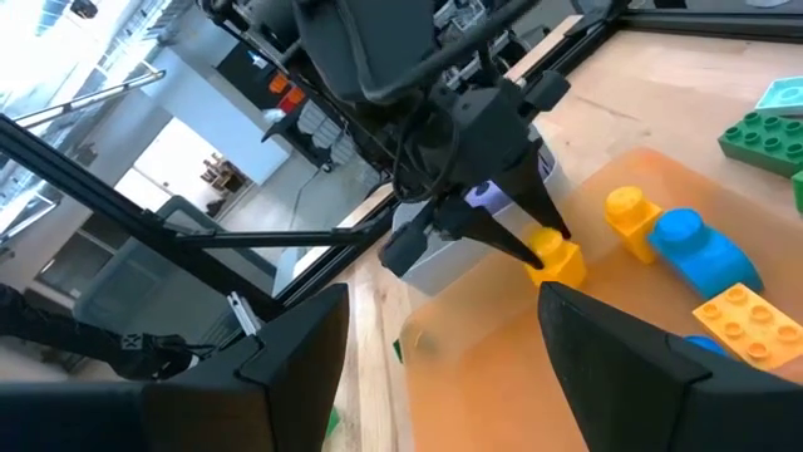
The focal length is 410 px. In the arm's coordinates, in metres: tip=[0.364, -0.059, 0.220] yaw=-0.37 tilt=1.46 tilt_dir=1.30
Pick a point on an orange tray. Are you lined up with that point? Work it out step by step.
Orange tray: at (489, 406)
Going straight down, the gripper lands: below the picture
Gap right in the picture ≈ -0.100 m
Gap up in the picture ≈ 0.134 m
Picture right, in the arm's axes = (cos(yaw), sin(yaw)) = (cos(-0.37), sin(-0.37)) = (0.932, -0.362)
Picture up, in the arm's axes = (-sin(yaw), cos(yaw)) = (0.362, 0.932)
Move = gap right × picture right + gap up × picture up = -0.100 × (0.932, -0.362) + 0.134 × (0.362, 0.932) = (-0.045, 0.161) m
New position = tip + move = (0.364, -0.059) + (-0.045, 0.161) = (0.319, 0.102) m
Length of the move = √((-0.045)² + 0.161²) = 0.167 m
Lined up (within 0.02 m)? 0.167 ≥ 0.02, so no
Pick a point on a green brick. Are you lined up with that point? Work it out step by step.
Green brick: at (762, 142)
Going straight down, the gripper lands: below the picture
Gap right in the picture ≈ 0.175 m
Gap up in the picture ≈ 0.196 m
Picture right, in the arm's axes = (cos(yaw), sin(yaw)) = (cos(-0.37), sin(-0.37)) = (0.932, -0.362)
Picture up, in the arm's axes = (-sin(yaw), cos(yaw)) = (0.362, 0.932)
Move = gap right × picture right + gap up × picture up = 0.175 × (0.932, -0.362) + 0.196 × (0.362, 0.932) = (0.234, 0.119) m
New position = tip + move = (0.364, -0.059) + (0.234, 0.119) = (0.598, 0.060) m
Length of the move = √(0.234² + 0.119²) = 0.263 m
Lined up (within 0.02 m)? 0.263 ≥ 0.02, so no
